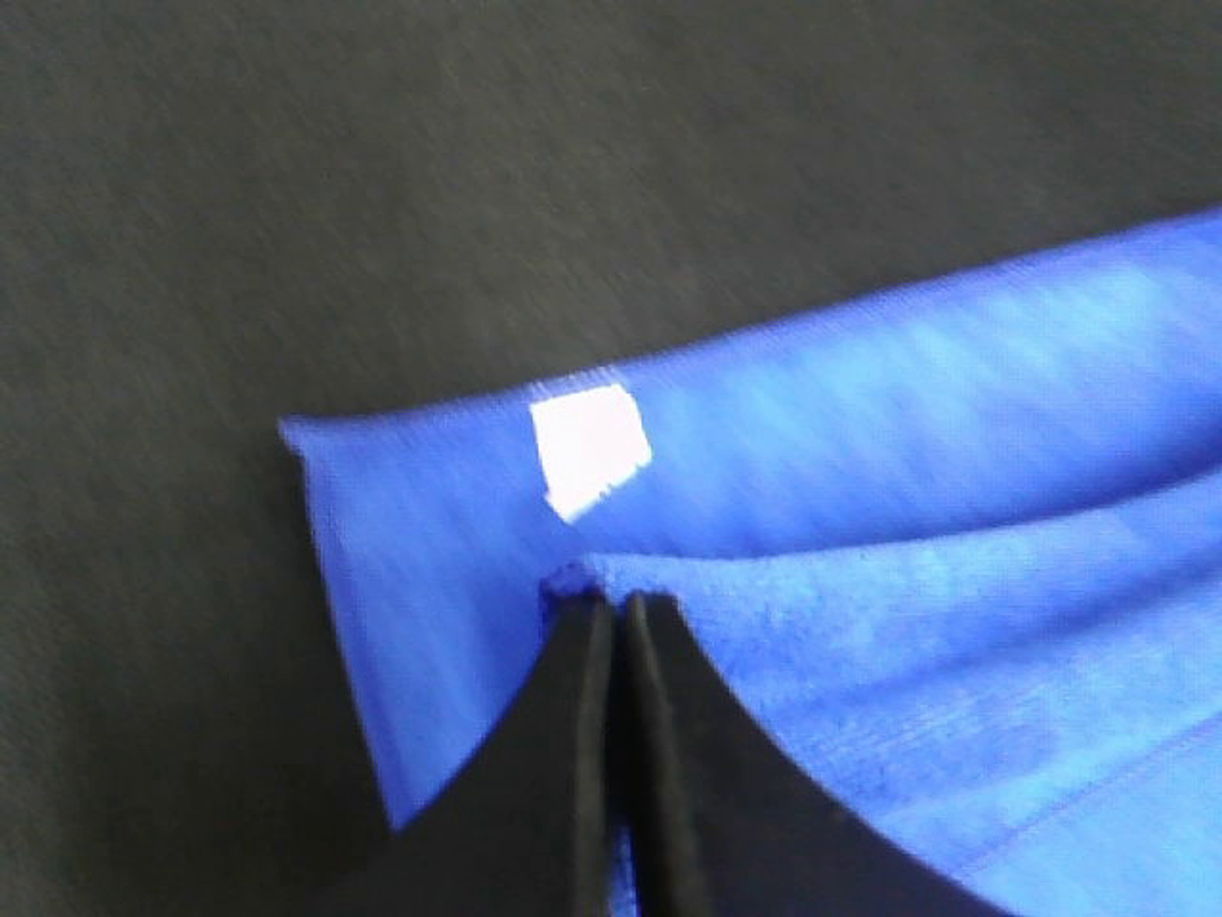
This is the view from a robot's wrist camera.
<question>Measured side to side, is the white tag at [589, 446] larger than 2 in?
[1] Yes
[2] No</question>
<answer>[2] No</answer>
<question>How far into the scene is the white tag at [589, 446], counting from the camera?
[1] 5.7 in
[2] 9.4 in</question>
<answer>[2] 9.4 in</answer>
